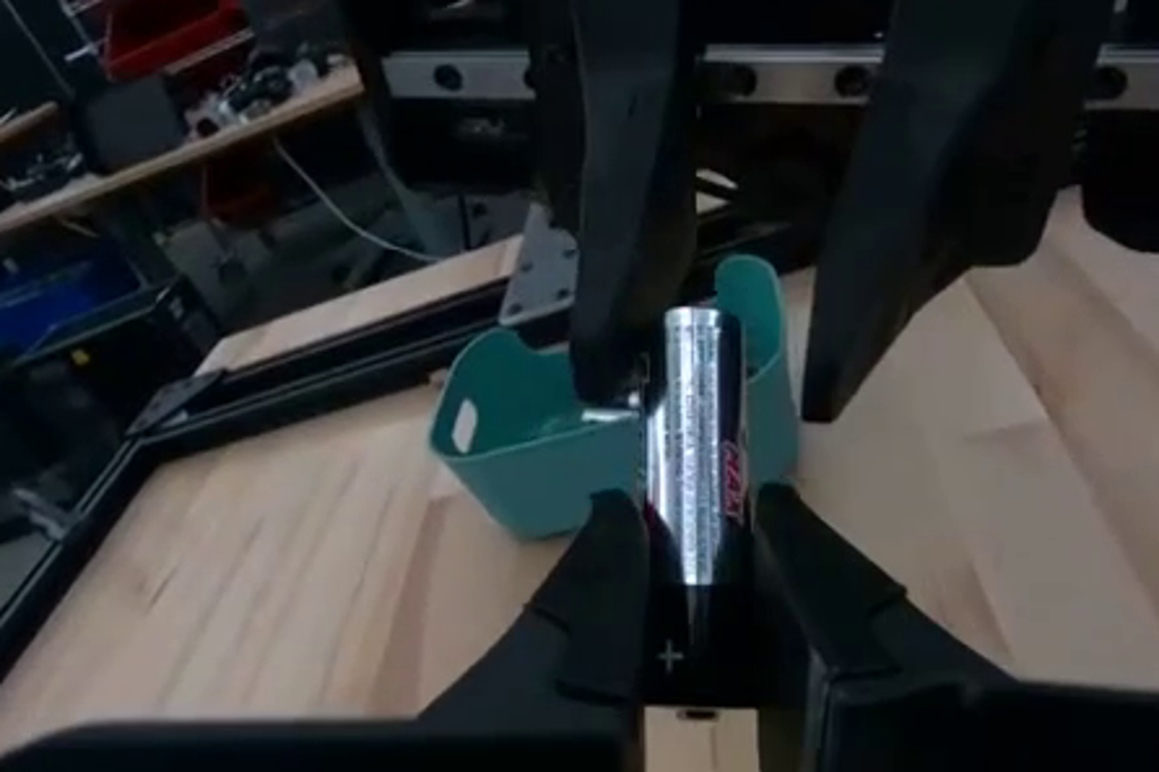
the teal bin at pixel (539,450) compared to the silvery battery at pixel (695,357), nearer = silvery battery
object width the silvery battery at pixel (695,357) (cm) = 1.2
real length of the silvery battery at pixel (695,357) (cm) = 4.9
